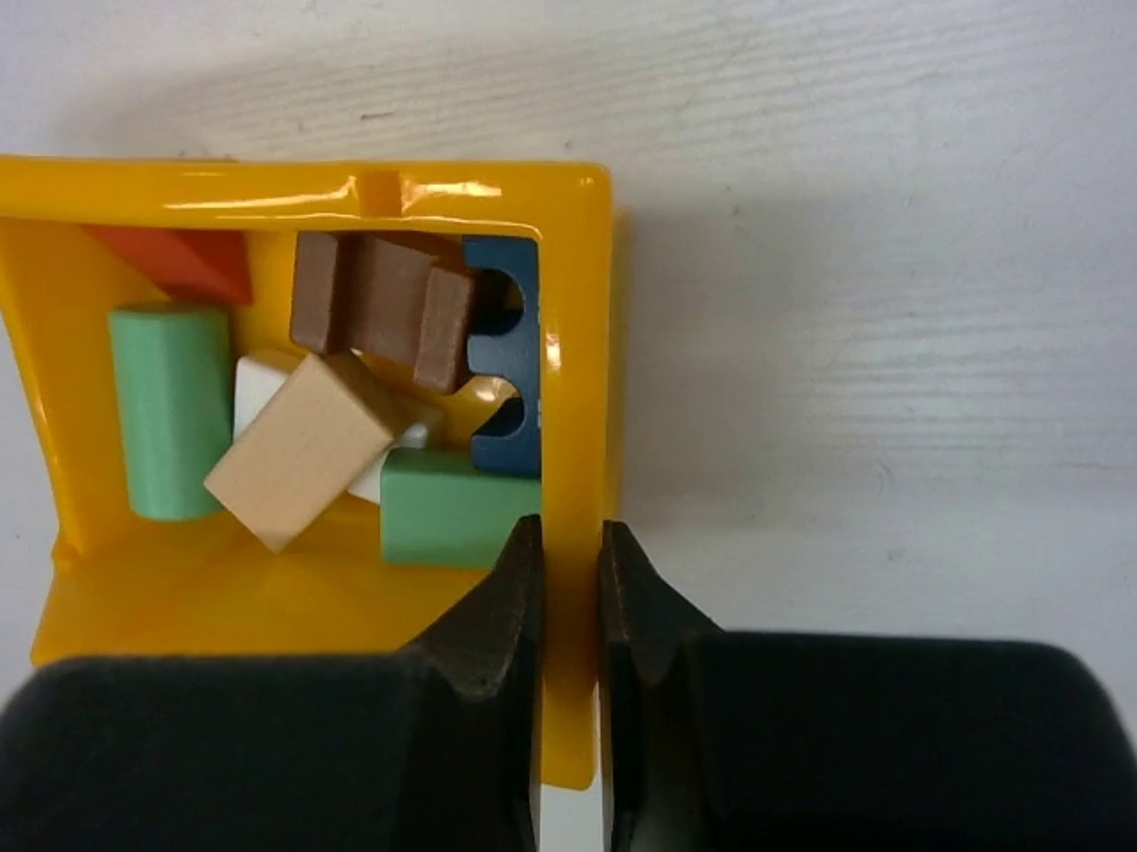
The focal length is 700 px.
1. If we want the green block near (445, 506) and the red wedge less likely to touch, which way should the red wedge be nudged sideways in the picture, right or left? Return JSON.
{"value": "left"}
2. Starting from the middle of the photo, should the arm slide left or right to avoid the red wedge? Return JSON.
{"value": "right"}
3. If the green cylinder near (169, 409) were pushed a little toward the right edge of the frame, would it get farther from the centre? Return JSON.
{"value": "no"}
